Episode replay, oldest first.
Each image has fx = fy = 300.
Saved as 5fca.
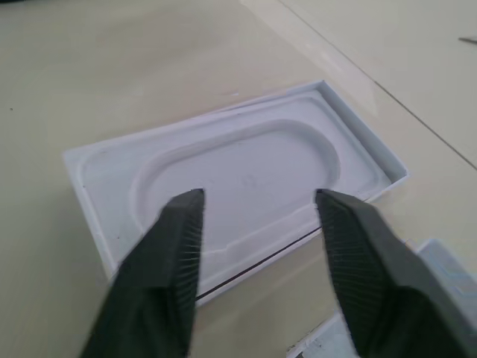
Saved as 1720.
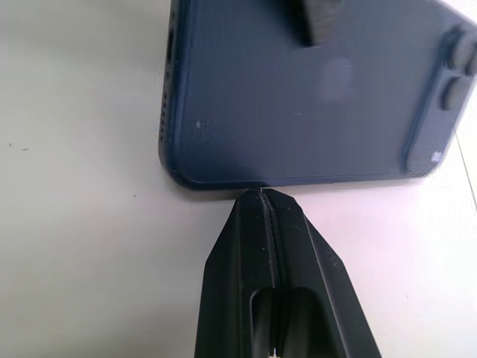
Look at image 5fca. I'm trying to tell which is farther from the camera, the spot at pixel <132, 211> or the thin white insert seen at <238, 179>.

the thin white insert seen at <238, 179>

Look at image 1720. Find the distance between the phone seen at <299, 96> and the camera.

3.6 inches

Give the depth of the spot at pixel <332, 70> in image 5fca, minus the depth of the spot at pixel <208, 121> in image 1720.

7.4 inches

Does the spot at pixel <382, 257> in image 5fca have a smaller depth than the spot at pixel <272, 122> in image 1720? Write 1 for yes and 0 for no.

1

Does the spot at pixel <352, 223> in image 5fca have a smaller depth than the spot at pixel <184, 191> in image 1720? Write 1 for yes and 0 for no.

1

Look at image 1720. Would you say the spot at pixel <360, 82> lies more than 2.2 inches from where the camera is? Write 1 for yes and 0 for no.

1

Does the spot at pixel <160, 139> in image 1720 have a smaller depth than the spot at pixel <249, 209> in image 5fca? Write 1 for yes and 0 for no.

1

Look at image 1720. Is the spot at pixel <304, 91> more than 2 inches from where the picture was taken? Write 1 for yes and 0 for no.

1

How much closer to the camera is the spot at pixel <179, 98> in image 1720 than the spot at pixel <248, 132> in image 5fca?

3.8 inches

